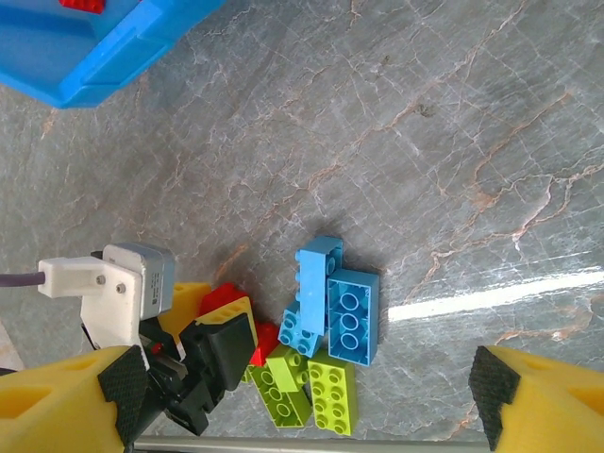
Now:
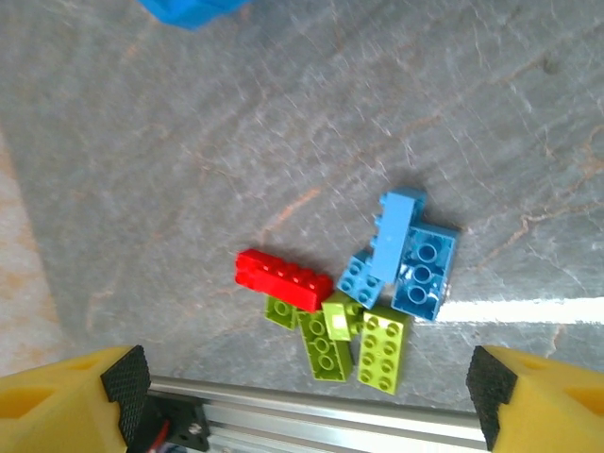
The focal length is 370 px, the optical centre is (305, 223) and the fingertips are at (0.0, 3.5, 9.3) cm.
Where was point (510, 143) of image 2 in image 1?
[406, 186]
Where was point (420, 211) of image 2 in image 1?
[339, 259]
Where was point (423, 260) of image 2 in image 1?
[347, 309]
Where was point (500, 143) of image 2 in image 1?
[398, 186]
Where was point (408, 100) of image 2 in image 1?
[307, 152]
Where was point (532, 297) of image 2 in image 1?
[457, 328]
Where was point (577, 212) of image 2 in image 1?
[478, 245]
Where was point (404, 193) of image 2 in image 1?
[315, 248]
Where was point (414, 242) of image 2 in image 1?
[336, 292]
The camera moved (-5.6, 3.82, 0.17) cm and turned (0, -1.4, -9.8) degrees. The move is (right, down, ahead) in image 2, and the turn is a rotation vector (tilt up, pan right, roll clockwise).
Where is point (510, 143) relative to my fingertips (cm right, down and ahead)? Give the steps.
In image 1: (406, 186)
Lens distortion: small
Corrected for the turn = (406, 186) rotated by (0, 1.4, 9.8) degrees = (421, 204)
Disparity in x = 421 − 510 = -89 px
Pixels from centre = 421 − 305 = 116 px
Depth = (focal length × move right − pixels from centre × move ahead) ÷ disparity = (370 × (-5.6) − 116 × 0.17) ÷ (-89) = (-2072 − 19.72) ÷ (-89) = -2091.72 ÷ (-89) = 23.5 cm
Right of the camera = (x − centre x) × depth ÷ focal length = (510 − 305) × 23.5 ÷ 370 = 13.0 cm
Down from the camera = (y − centre y) × depth ÷ focal length = (143 − 223) × 23.5 ÷ 370 = -5.1 cm
Offset = (right, down, depth) − fingertips = (13.0, -5.1, 23.5) − (0.0, 3.5, 9.3) = (13.0, -8.6, 14.2) cm
Is that point where the fingertips would close? no
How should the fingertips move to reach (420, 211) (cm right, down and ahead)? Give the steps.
In image 1: (339, 259)
Lens distortion: small
Corrected for the turn = (339, 259) rotated by (0, 1.4, 9.8) degrees = (341, 265)
Disparity in x = 341 − 420 = -79 px
Pixels from centre = 341 − 305 = 36 px
Depth = (focal length × move right − pixels from centre × move ahead) ÷ disparity = (370 × (-5.6) − 36 × 0.17) ÷ (-79) = (-2072 − 6.12) ÷ (-79) = -2078.12 ÷ (-79) = 26.3 cm
Right of the camera = (x − centre x) × depth ÷ focal length = (420 − 305) × 26.3 ÷ 370 = 8.2 cm
Down from the camera = (y − centre y) × depth ÷ focal length = (211 − 223) × 26.3 ÷ 370 = -0.9 cm
Offset = (right, down, depth) − fingertips = (8.2, -0.9, 26.3) − (0.0, 3.5, 9.3) = (8.2, -4.4, 17.0) cm
Is that point where the fingertips would close? no
